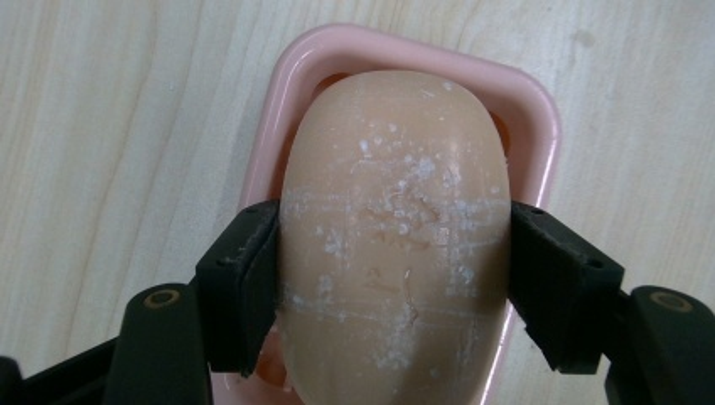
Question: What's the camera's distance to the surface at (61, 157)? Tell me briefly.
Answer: From the viewpoint of this photo, the surface at (61, 157) is 13.1 cm away.

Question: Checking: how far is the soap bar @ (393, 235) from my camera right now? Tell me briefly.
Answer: The estimated depth of the soap bar @ (393, 235) from the camera is 7.5 cm.

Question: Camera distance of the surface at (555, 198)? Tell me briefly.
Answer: Seen from the camera, the surface at (555, 198) lies at a depth of 13.7 cm.

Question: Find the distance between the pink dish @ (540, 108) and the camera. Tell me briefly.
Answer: Measured from the camera, the pink dish @ (540, 108) is 10.1 cm away.

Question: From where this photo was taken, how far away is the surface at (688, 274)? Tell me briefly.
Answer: Relative to the camera, the surface at (688, 274) sits at a depth of 14.0 cm.

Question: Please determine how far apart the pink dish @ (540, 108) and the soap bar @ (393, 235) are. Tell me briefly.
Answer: Straight-line distance, the pink dish @ (540, 108) to the soap bar @ (393, 235): 6.0 cm.

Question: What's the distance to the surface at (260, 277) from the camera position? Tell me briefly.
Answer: The surface at (260, 277) lies at roughly 7.5 cm from the camera.

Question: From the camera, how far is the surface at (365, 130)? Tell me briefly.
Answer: From where the picture was taken, the surface at (365, 130) is about 7.8 cm away.

